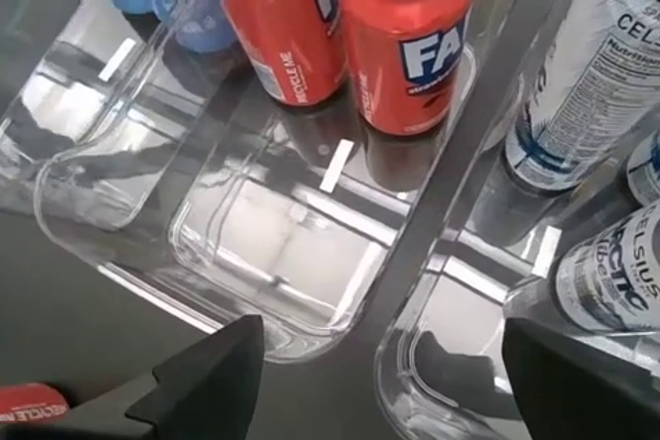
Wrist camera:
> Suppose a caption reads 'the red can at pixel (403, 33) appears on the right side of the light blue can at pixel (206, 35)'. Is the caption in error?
no
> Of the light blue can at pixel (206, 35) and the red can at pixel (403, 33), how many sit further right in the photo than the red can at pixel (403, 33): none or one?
none
